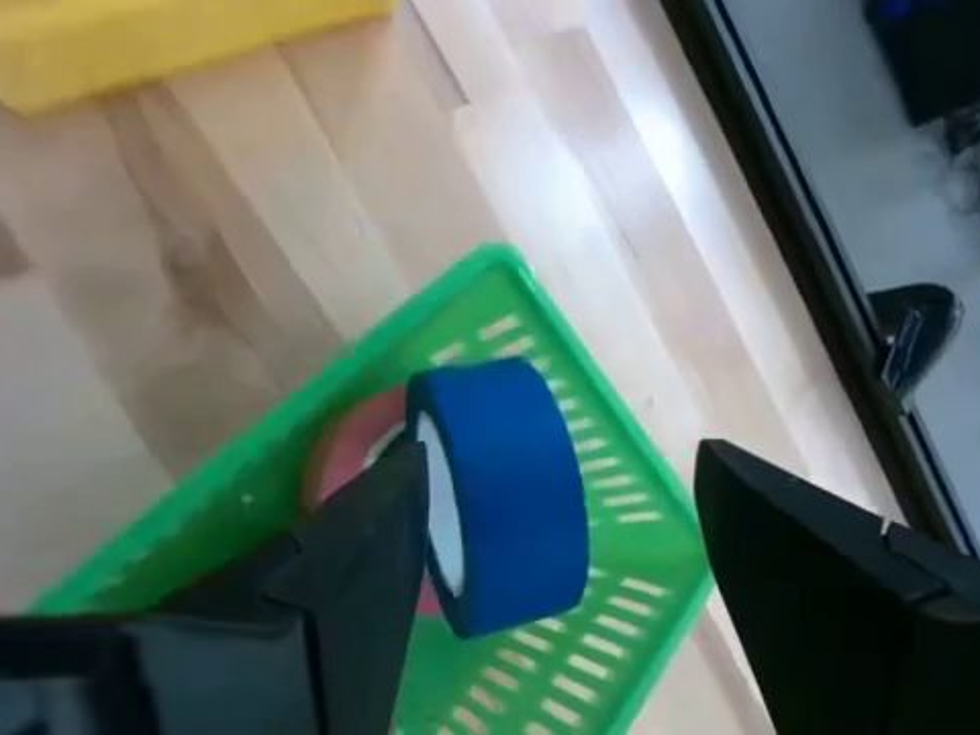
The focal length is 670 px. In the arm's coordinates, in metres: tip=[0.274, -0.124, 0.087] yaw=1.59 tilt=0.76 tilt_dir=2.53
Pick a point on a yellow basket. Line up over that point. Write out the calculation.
Yellow basket: pixel (54, 52)
Going straight down, the gripper lands at: (548, 482)
Gap right in the picture ≈ -0.088 m
Gap up in the picture ≈ 0.087 m
Picture right, in the arm's axes = (cos(yaw), sin(yaw)) = (cos(1.59), sin(1.59)) = (-0.019, 1.000)
Picture up, in the arm's axes = (-sin(yaw), cos(yaw)) = (-1.000, -0.019)
Move = gap right × picture right + gap up × picture up = -0.088 × (-0.019, 1.000) + 0.087 × (-1.000, -0.019) = (-0.085, -0.090) m
Goal = tip + move = (0.274, -0.124) + (-0.085, -0.090) = (0.189, -0.214) m
Length of the move = √((-0.085)² + (-0.090)²) = 0.124 m
Lined up before the move (within 0.02 m)? 0.124 ≥ 0.02, so no
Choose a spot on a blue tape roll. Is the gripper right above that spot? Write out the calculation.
Blue tape roll: pixel (507, 509)
Going straight down, the gripper lands at: (548, 482)
Gap right in the picture ≈ -0.007 m
Gap up in the picture ≈ -0.005 m
Picture right, in the arm's axes = (cos(yaw), sin(yaw)) = (cos(1.59), sin(1.59)) = (-0.019, 1.000)
Picture up, in the arm's axes = (-sin(yaw), cos(yaw)) = (-1.000, -0.019)
Move = gap right × picture right + gap up × picture up = -0.007 × (-0.019, 1.000) + (-0.005) × (-1.000, -0.019) = (0.005, -0.007) m
Goal = tip + move = (0.274, -0.124) + (0.005, -0.007) = (0.279, -0.131) m
Length of the move = √(0.005² + (-0.007)²) = 0.009 m
Lined up (within 0.02 m)? 0.009 < 0.02, so yes
